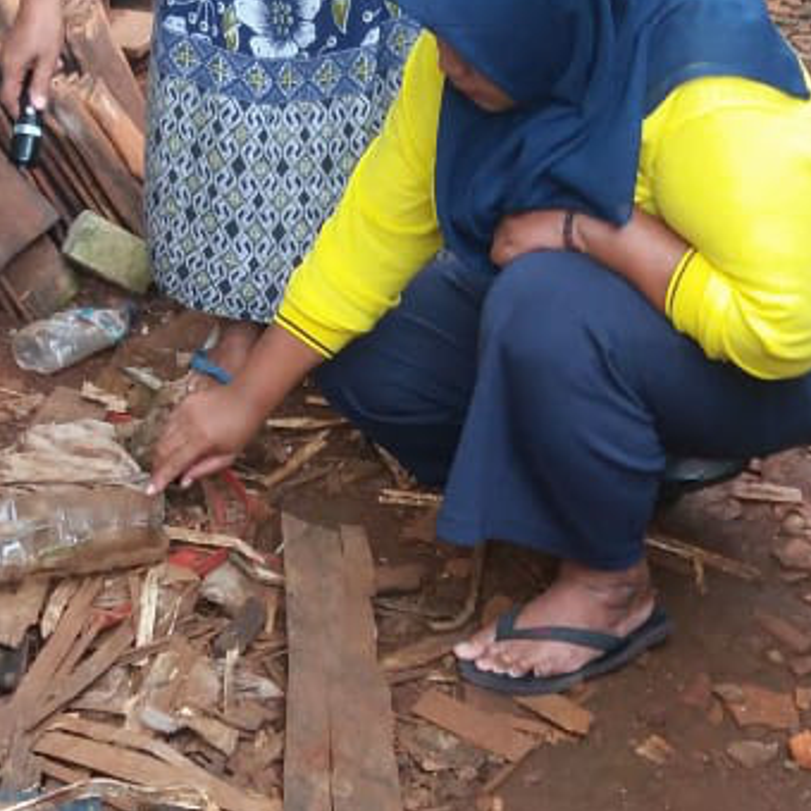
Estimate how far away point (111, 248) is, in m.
4.312
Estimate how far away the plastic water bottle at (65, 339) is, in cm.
408.2
